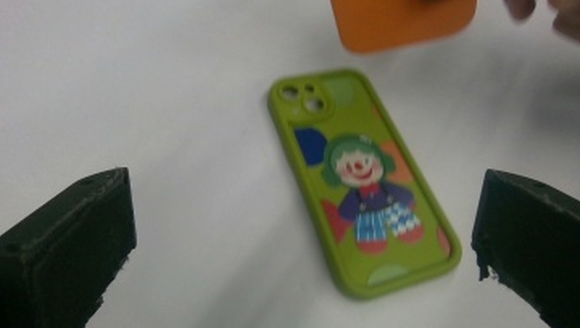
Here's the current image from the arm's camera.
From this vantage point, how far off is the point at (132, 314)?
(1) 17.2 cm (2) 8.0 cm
(1) 17.2 cm
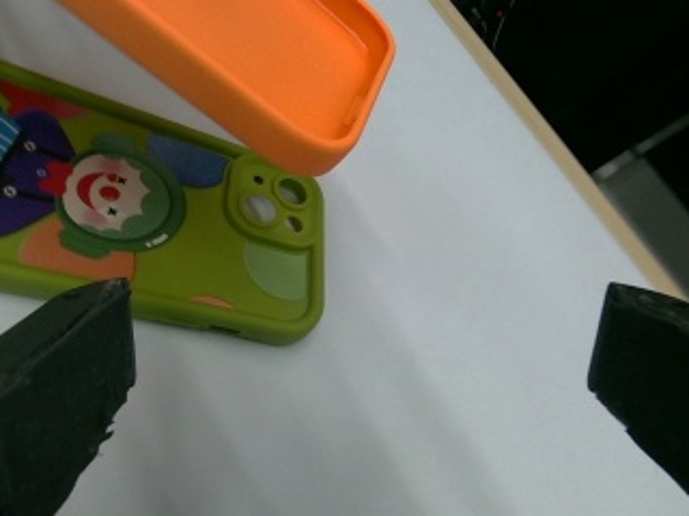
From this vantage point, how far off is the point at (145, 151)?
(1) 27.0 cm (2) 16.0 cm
(2) 16.0 cm
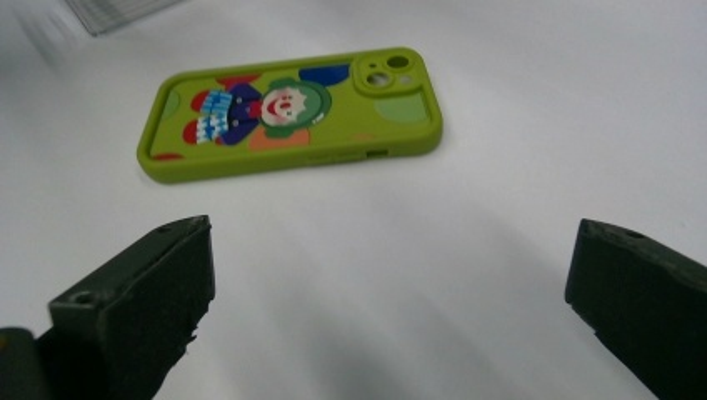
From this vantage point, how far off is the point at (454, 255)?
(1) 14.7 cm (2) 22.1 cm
(1) 14.7 cm
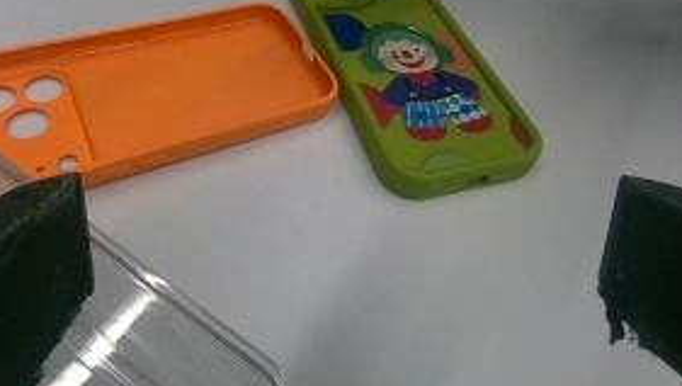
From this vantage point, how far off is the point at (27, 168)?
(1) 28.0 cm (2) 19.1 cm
(2) 19.1 cm
